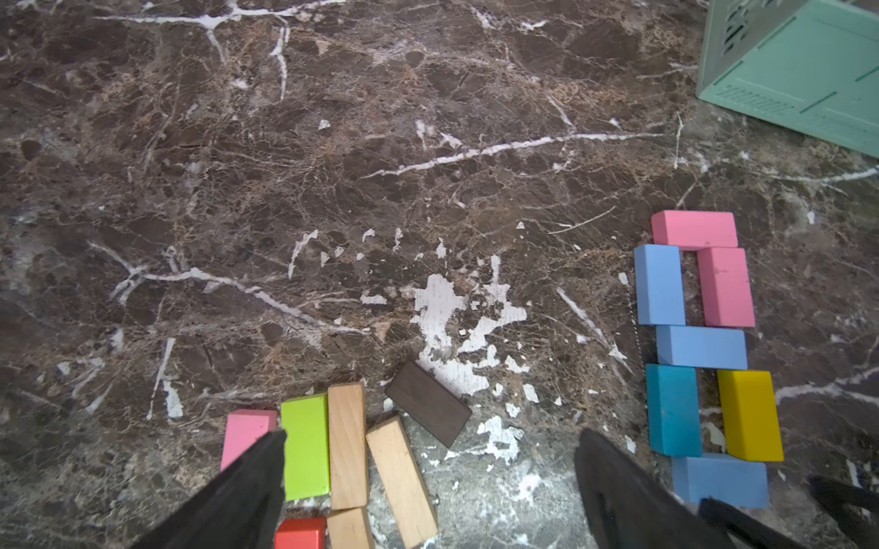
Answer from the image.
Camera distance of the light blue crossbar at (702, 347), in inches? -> Roughly 9.4 inches
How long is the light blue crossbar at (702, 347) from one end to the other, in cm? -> Roughly 6.7 centimeters
